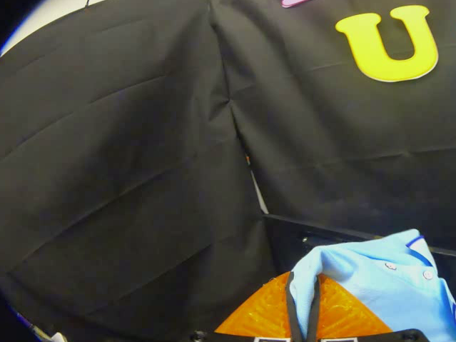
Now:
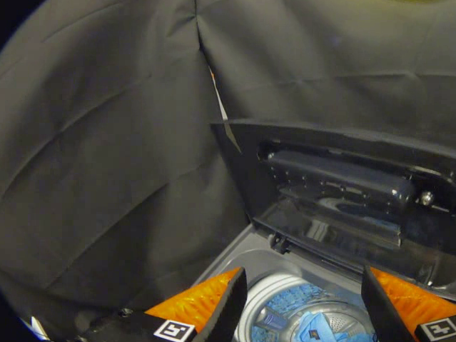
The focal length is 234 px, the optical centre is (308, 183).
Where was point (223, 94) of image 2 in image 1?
[258, 175]
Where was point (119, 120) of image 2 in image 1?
[172, 191]
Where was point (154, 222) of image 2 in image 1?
[198, 274]
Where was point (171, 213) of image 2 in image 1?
[213, 267]
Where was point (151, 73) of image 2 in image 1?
[198, 153]
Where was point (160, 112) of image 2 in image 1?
[207, 187]
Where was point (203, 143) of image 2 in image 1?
[243, 214]
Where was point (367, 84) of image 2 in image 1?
[371, 164]
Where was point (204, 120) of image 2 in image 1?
[243, 192]
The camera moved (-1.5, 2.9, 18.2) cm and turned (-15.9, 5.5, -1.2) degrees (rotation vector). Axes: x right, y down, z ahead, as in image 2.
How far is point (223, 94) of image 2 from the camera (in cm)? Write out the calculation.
Match in image 1: (258, 175)
Lens distortion: too large to triangulate
Estimated depth: about 65.1 cm
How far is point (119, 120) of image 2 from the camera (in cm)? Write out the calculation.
Match in image 1: (172, 191)
Lens distortion: too large to triangulate
Estimated depth: about 45.8 cm
